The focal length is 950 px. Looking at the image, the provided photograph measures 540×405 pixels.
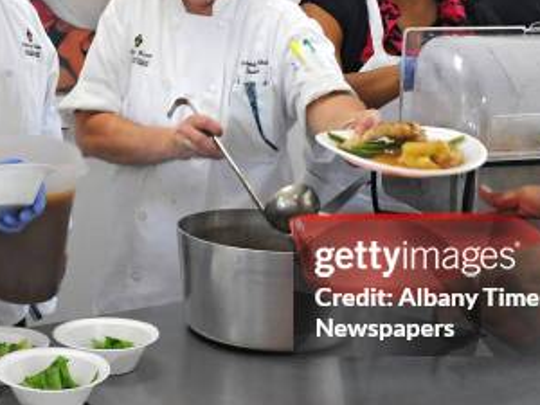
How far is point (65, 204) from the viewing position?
152 centimetres

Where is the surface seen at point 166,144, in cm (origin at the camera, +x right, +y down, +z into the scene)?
(-21, -12, 192)

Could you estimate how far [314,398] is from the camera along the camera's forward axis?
1334mm

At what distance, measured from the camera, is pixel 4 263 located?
1.47 meters

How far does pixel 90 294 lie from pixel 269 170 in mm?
938

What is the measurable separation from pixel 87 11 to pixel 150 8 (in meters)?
0.60

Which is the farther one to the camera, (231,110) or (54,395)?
(231,110)

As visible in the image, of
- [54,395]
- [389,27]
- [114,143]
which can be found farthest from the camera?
[389,27]

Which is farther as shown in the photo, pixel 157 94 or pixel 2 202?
pixel 157 94

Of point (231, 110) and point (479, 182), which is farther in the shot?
point (231, 110)

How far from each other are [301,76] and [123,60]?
1.37 ft

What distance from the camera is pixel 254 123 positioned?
211cm

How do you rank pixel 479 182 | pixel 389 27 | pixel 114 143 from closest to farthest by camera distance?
pixel 479 182 → pixel 114 143 → pixel 389 27

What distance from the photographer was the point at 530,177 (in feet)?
5.06

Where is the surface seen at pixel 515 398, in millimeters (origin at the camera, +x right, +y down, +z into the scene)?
(343, 274, 1380)

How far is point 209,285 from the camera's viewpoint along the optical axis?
4.73 feet

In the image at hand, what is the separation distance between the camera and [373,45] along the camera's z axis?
8.02ft

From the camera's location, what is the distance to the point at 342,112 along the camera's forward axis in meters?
1.93

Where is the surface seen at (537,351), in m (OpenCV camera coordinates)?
(0.38, 0.22, 1.42)

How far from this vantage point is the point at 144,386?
1.36 meters

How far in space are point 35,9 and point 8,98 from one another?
47 centimetres

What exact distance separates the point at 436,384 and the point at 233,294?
32 centimetres

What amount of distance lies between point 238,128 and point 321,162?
0.66ft
